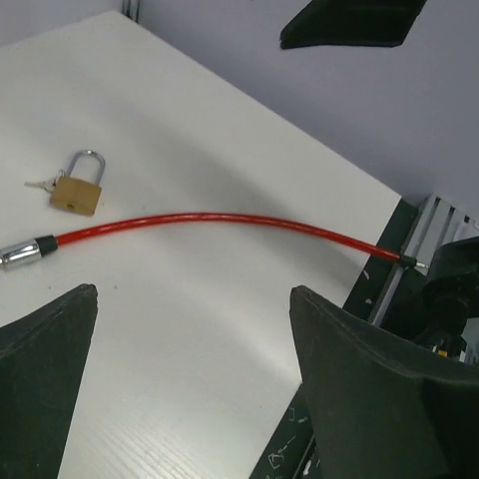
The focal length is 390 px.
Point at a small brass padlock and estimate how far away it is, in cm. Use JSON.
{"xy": [75, 195], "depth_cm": 49.7}
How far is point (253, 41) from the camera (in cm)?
74.1
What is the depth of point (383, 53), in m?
0.626
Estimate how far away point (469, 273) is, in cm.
40.2
